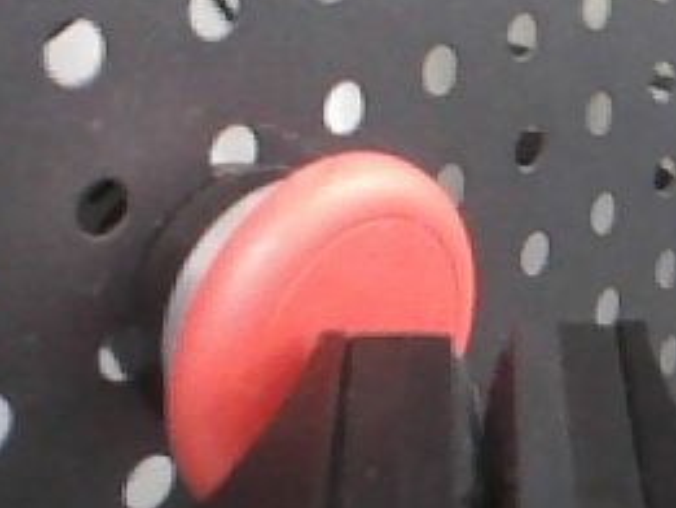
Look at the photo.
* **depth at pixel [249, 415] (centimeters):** 12.2
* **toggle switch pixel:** no toggle switch in view
